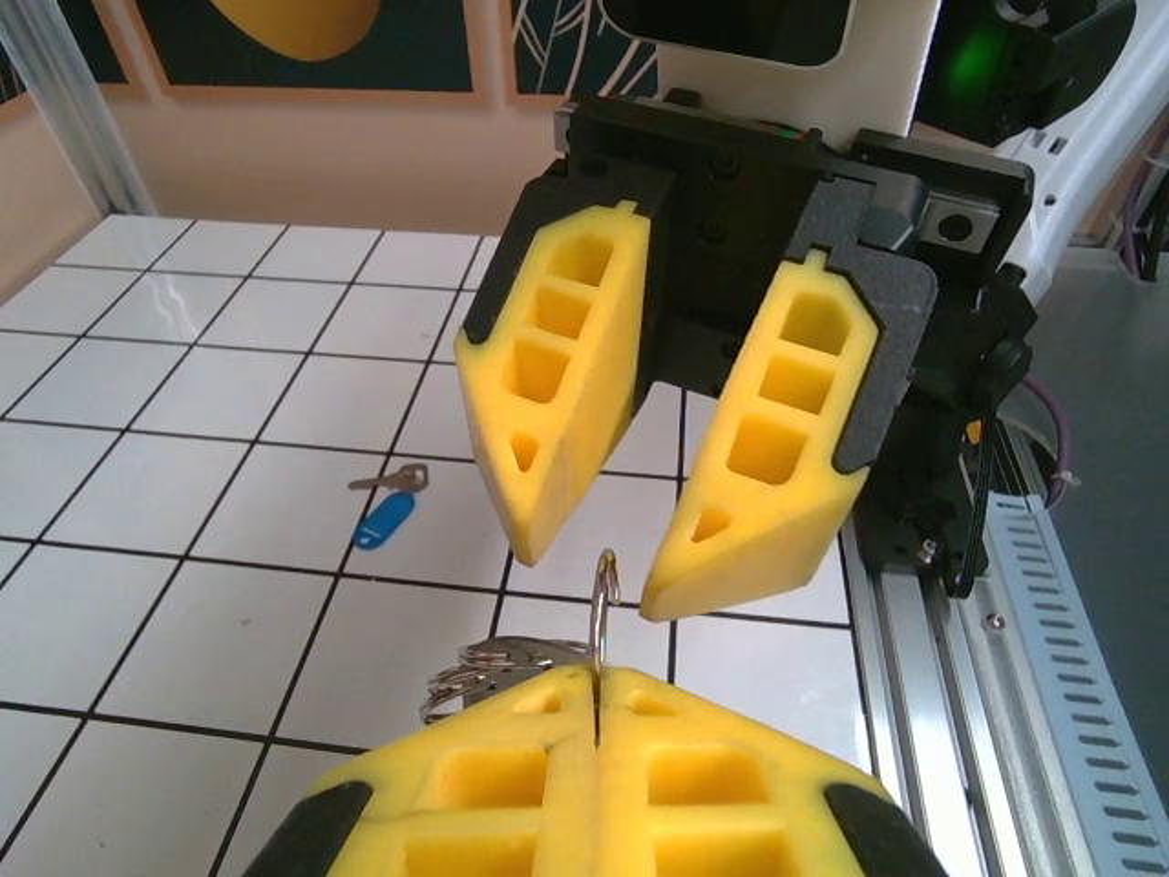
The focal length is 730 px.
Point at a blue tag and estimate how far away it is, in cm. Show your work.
Pixel: (379, 525)
Edge pixels: (357, 547), (411, 493)
Apparent size = √((411 − 357)² + (547 − 493)²) = 76 px
Physical size ≈ 4.9 cm
Depth = focal length × physical size ÷ apparent size = 730 × 4.9 ÷ 76 = 47.1 cm
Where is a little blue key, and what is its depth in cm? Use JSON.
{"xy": [411, 479], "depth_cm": 48.3}
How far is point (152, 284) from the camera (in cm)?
65.2
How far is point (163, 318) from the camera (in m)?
0.61
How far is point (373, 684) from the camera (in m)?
0.38
